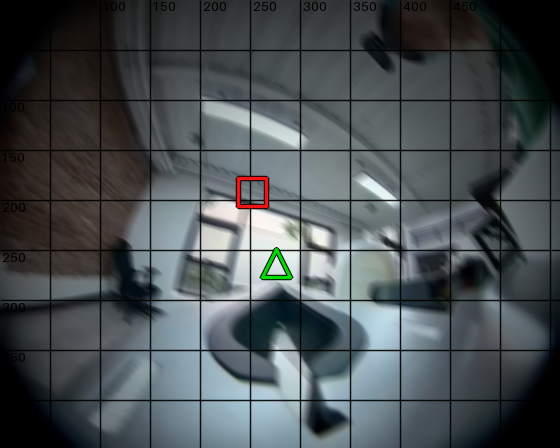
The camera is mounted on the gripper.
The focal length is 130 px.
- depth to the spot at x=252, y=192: 2.79 metres
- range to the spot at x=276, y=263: 2.83 metres
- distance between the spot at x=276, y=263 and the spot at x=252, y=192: 1.64 metres
